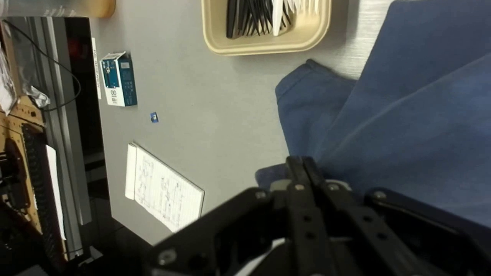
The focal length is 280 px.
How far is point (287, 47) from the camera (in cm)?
26.8
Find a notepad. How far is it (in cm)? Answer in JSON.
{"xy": [165, 188], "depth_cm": 53.1}
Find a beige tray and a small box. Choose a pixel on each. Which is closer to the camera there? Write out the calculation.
Beige tray: at (264, 49), depth ≈ 28.4 cm
Small box: at (119, 81), depth ≈ 50.2 cm
Depths: 28.4 < 50.2
Closer: beige tray
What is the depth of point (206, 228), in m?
0.099
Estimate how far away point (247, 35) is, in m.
0.326
